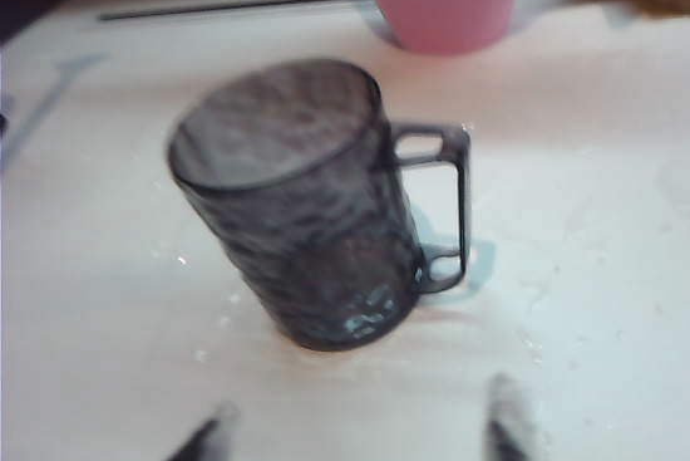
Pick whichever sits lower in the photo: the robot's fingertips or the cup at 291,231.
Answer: the robot's fingertips
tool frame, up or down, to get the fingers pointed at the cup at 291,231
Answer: down
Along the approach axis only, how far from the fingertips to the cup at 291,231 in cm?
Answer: 9.2cm
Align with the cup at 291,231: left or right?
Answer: left
